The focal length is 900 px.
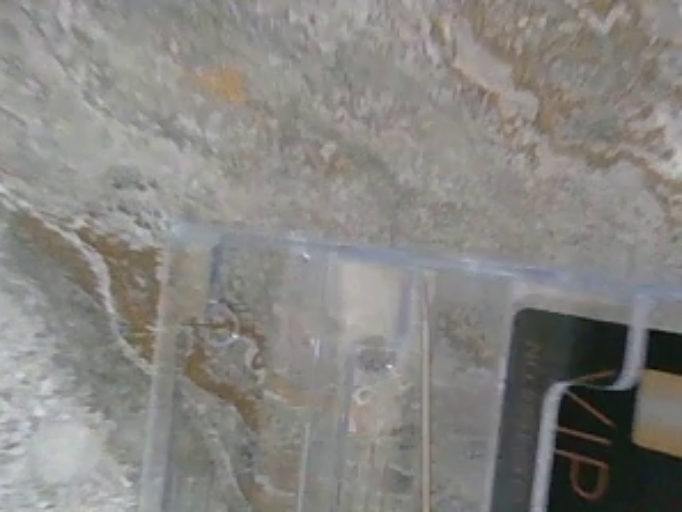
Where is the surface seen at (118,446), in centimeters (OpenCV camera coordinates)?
(-4.2, 3.6, 17.2)

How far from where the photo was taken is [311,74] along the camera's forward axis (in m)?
0.176

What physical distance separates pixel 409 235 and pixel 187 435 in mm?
59

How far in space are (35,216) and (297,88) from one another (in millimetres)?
54

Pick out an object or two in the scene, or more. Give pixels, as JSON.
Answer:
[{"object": "edge-on credit card", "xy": [428, 412]}]

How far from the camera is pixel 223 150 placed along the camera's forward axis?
0.567ft

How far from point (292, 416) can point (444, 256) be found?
4.5cm

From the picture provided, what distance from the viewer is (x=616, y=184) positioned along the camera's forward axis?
0.193m

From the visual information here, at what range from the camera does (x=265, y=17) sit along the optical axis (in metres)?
0.173

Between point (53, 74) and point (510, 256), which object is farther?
point (510, 256)

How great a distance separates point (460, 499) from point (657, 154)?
87mm

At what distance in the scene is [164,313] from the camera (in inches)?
6.80

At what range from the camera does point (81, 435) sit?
0.560 ft

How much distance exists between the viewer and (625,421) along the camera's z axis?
0.411 ft

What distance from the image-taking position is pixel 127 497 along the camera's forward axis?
173 mm

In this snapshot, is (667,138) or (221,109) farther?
(667,138)

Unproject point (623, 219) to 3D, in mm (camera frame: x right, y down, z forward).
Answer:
(62, -8, 194)
